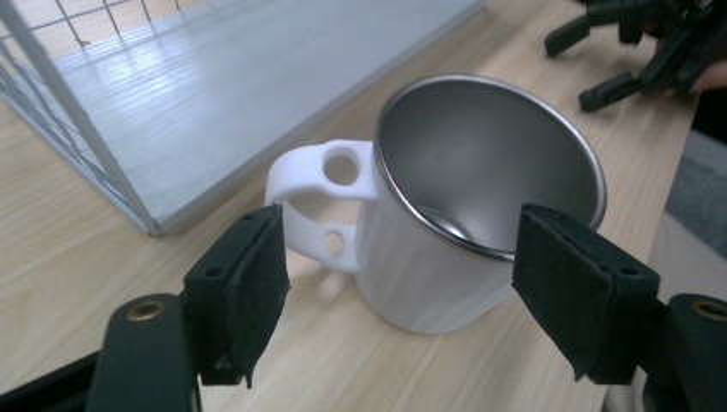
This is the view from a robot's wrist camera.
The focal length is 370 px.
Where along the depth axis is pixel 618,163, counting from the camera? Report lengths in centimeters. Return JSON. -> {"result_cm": 29.5}
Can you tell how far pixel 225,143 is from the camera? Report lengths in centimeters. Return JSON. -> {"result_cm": 22.9}
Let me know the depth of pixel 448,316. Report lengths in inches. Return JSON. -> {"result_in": 6.7}
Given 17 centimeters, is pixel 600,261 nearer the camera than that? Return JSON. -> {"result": true}
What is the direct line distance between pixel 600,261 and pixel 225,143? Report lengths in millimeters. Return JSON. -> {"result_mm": 211}
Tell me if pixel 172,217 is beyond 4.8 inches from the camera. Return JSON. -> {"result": true}
